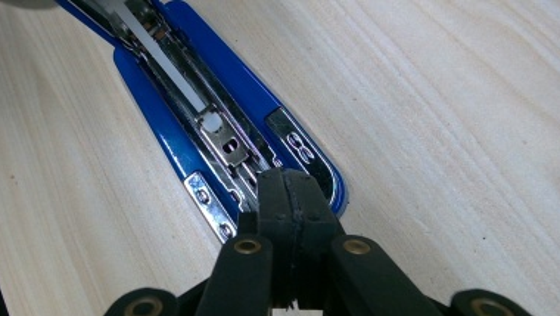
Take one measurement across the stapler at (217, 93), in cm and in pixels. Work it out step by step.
Real span ≈ 5.3 cm
Edge pixels: (156, 136), (251, 71)
Apparent span = √((251 - 156)² + (136 - 71)²) = 115 px
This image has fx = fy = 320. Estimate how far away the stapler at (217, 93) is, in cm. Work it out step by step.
Depth = focal length × real span / apparent span = 320 × 5.3 / 115 = 14.7 cm
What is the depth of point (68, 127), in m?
0.173
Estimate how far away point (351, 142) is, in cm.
13.9
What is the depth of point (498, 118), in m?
0.129
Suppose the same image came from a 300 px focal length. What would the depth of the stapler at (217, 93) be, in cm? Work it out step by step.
Depth = focal length × real span / apparent span = 300 × 5.3 / 115 = 13.8 cm
